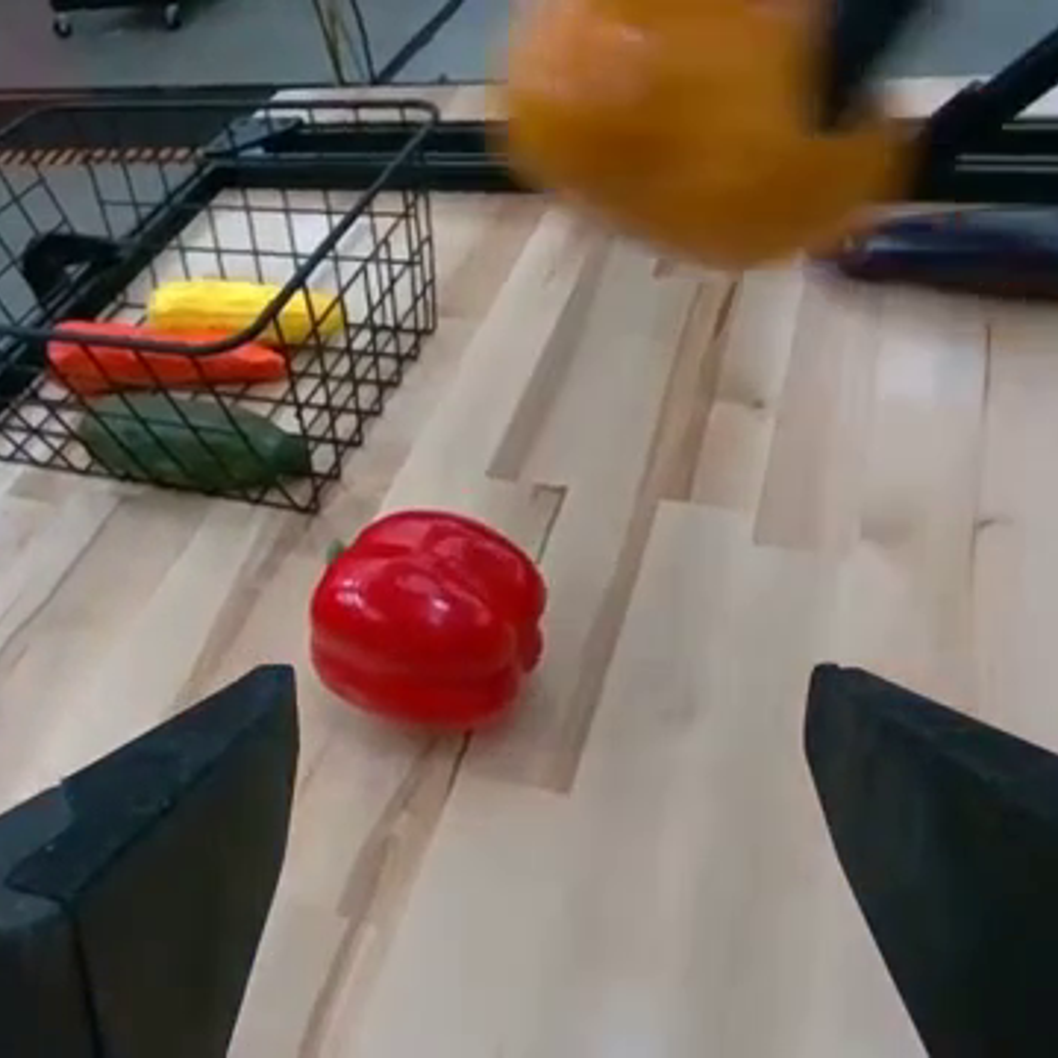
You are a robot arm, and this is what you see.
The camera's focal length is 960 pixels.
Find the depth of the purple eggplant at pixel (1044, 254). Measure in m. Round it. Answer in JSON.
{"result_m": 0.48}
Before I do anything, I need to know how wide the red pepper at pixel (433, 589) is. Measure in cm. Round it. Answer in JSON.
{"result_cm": 8}
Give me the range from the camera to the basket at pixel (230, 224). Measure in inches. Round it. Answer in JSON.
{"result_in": 27}
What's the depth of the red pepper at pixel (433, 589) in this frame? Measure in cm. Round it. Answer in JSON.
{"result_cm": 34}
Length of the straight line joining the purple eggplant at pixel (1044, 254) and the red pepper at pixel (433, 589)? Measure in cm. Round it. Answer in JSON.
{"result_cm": 37}
